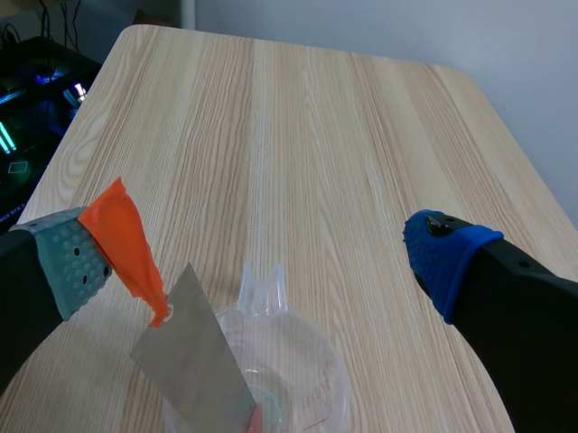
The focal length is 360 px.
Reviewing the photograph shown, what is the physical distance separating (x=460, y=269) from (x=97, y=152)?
1.290 ft

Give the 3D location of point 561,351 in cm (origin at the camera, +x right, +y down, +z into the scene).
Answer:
(4.7, 2.4, 6.1)

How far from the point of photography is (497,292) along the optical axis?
0.246 ft

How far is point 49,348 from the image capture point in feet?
0.829

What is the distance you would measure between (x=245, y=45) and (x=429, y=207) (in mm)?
391

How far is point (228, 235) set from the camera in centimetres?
33.9

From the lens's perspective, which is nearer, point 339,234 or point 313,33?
point 339,234

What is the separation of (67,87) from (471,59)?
892 mm

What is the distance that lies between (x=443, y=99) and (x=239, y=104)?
328 millimetres

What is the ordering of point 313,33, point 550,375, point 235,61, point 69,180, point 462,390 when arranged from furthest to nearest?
point 313,33, point 235,61, point 69,180, point 462,390, point 550,375

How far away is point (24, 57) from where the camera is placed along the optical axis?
0.848 m

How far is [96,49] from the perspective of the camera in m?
1.069

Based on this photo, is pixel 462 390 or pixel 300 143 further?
pixel 300 143

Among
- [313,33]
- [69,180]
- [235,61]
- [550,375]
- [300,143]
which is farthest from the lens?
[313,33]

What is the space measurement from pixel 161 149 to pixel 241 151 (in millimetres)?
90

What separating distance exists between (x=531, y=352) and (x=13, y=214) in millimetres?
1148

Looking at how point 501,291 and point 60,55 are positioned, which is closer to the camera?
point 501,291

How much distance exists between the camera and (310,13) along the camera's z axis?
2.381 ft

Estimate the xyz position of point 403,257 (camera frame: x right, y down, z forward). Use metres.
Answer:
(0.110, 0.043, 0.355)

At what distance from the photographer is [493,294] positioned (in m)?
0.076

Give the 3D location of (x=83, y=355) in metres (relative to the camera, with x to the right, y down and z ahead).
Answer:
(-0.153, 0.103, 0.253)

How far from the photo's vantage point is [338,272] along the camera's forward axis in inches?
13.09

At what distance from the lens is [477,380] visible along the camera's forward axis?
0.945ft
